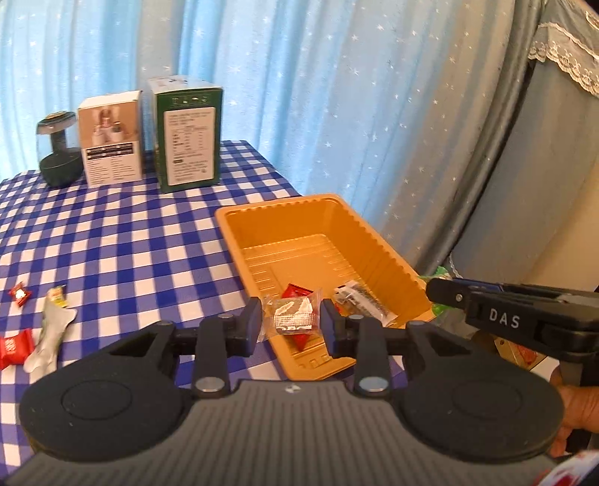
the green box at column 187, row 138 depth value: 18.6 in
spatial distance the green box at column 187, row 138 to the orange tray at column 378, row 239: 14.9 in
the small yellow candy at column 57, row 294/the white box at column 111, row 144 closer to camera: the small yellow candy
